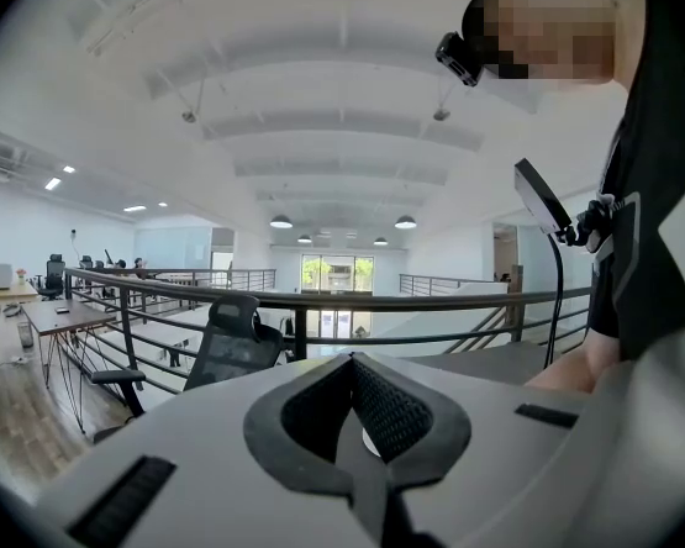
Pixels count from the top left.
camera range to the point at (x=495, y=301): 38 in.
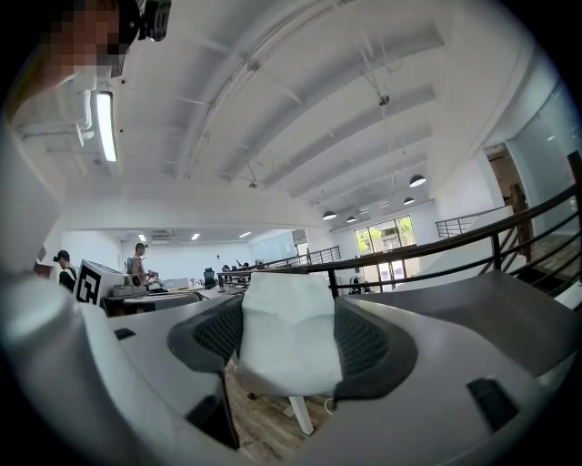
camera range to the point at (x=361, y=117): 99 in.
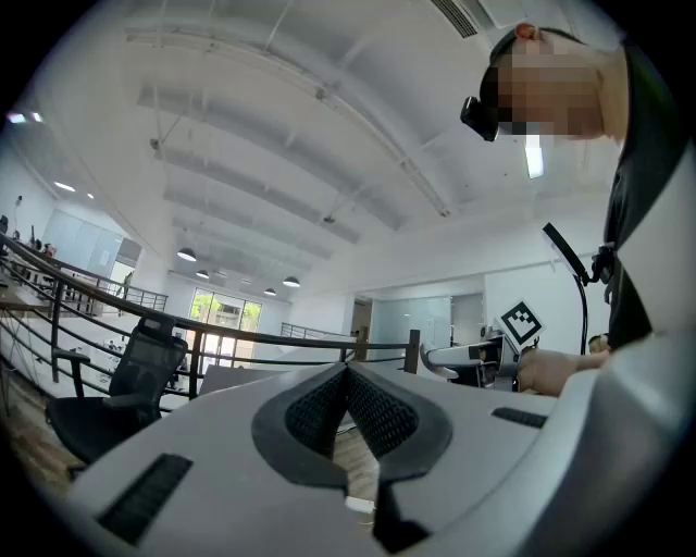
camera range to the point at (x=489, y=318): 80 in.
